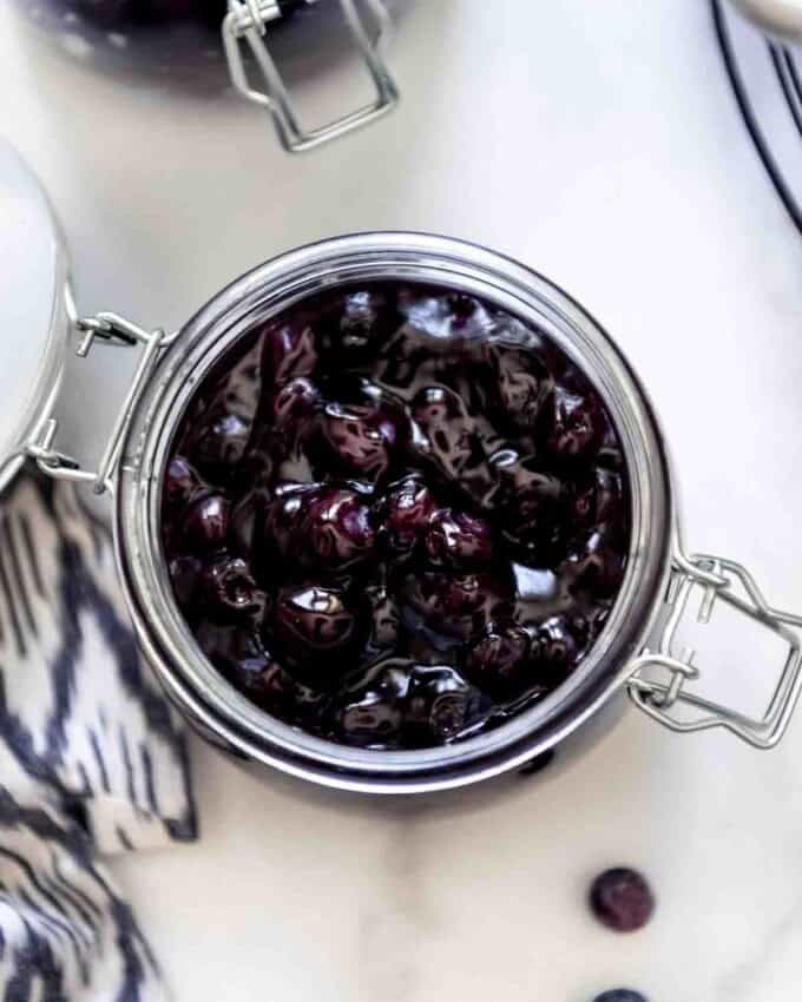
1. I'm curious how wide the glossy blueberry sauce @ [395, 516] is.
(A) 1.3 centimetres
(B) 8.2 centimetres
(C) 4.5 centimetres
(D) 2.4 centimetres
B
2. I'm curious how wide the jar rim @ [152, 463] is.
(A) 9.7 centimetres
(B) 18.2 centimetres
A
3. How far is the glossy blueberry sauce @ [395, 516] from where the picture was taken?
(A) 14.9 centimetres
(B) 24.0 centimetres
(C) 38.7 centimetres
C
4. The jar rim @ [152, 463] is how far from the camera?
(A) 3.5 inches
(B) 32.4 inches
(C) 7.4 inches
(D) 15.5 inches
D
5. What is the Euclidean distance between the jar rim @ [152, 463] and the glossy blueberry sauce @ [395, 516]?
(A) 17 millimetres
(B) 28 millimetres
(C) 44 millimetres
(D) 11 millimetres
C
